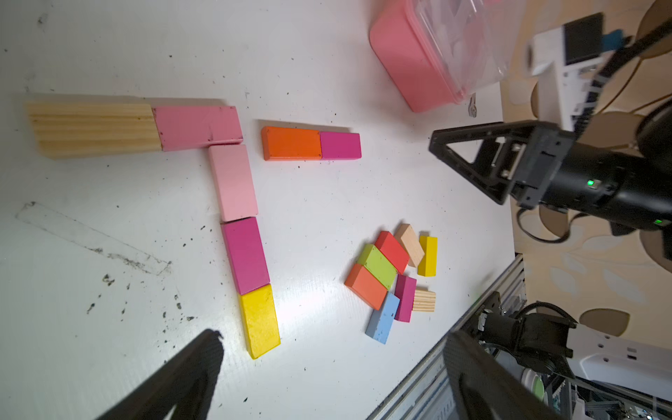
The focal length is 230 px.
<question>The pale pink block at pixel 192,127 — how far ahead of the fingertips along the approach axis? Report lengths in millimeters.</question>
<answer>131 mm</answer>
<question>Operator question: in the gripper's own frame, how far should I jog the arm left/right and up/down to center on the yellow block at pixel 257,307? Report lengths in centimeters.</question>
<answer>7.1 cm left, 8.5 cm down</answer>
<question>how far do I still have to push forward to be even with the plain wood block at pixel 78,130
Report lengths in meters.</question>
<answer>0.092 m</answer>
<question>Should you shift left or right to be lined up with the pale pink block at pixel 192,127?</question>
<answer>left</answer>
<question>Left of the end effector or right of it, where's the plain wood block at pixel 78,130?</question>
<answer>left</answer>
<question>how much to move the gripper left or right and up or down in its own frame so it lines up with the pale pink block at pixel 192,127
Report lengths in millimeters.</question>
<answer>113 mm left, 58 mm up</answer>
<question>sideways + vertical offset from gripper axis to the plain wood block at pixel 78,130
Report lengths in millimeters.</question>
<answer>163 mm left, 63 mm up</answer>
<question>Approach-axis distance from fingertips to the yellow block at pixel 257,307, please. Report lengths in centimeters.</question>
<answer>9.2 cm</answer>
